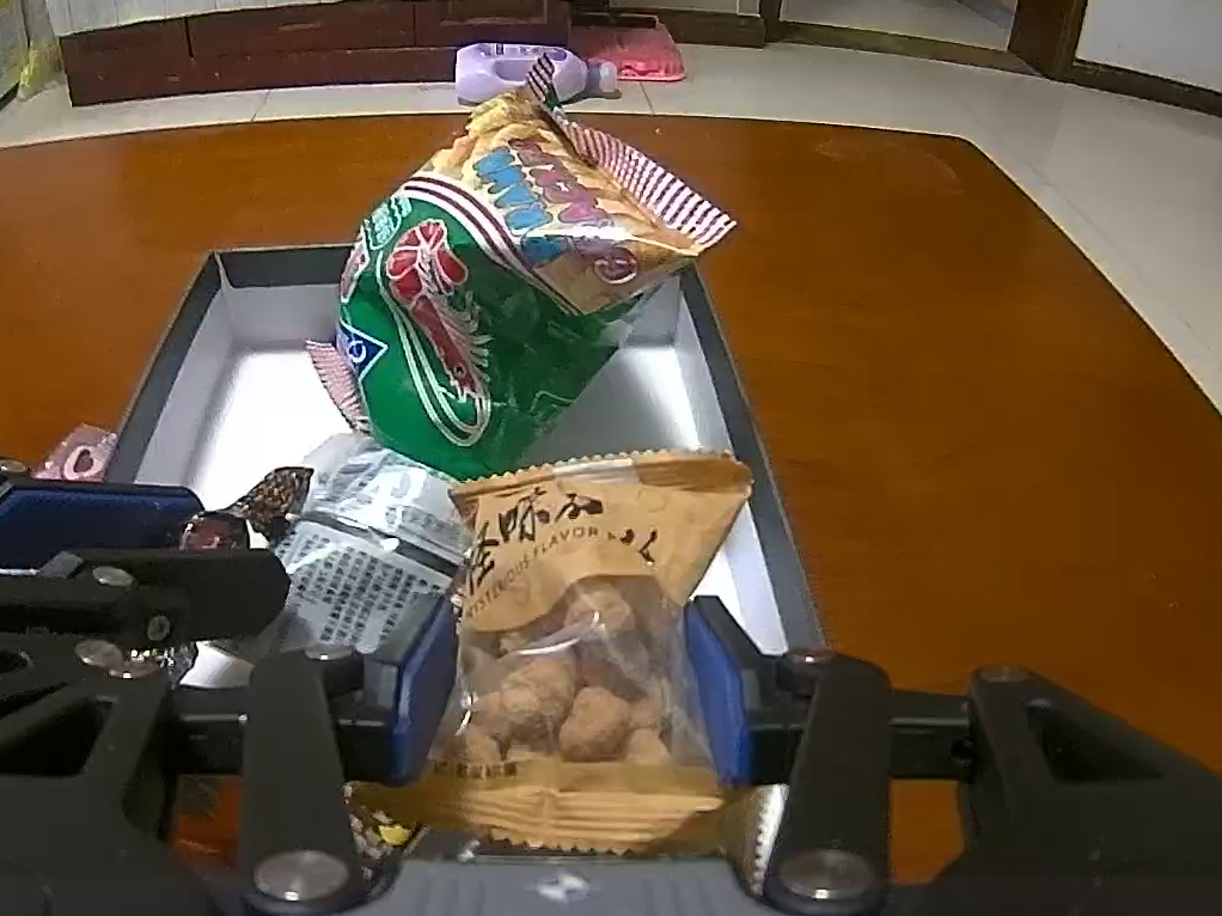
**Imagine arms parked at each side of the frame. Which arm, right or left, would need to stretch less to reach the tray at (x=227, y=405)?
A. left
B. right**
A. left

**Which side edge of the frame is the tray at (x=227, y=405) closest to: right or left?
A. left
B. right**
A. left

